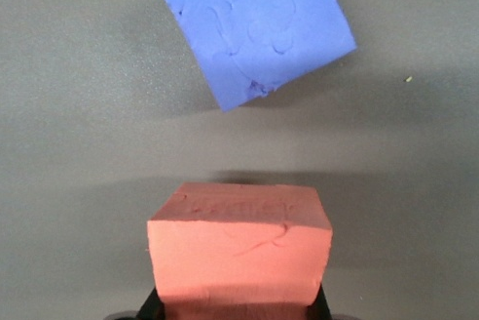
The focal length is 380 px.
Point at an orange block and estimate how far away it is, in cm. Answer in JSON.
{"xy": [239, 252], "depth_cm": 12.7}
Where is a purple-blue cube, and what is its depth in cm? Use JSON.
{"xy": [255, 8], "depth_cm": 14.6}
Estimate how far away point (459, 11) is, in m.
0.203
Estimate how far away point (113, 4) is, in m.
0.200
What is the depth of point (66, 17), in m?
0.201
